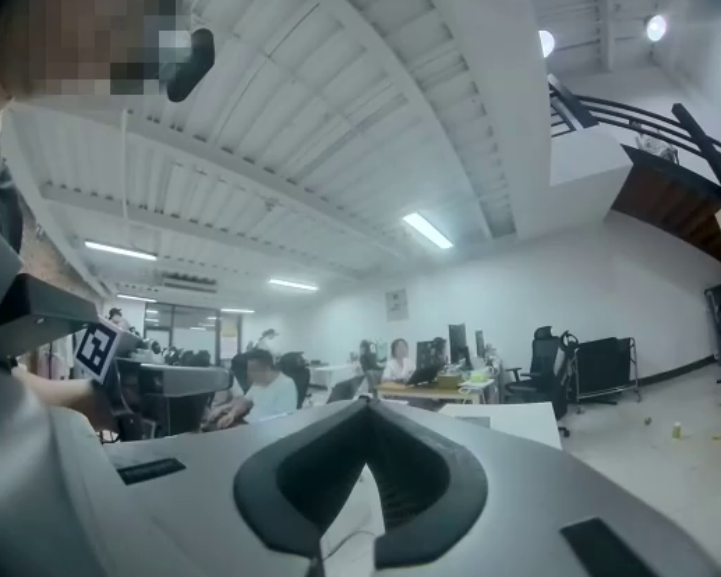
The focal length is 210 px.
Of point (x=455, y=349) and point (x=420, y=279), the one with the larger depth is point (x=420, y=279).
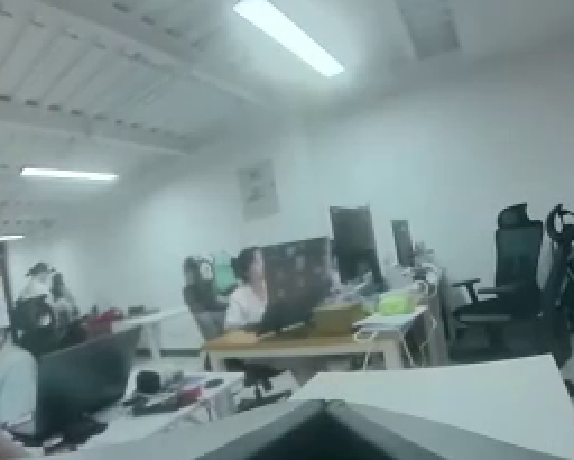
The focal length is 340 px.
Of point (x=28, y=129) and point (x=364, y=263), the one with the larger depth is point (x=28, y=129).
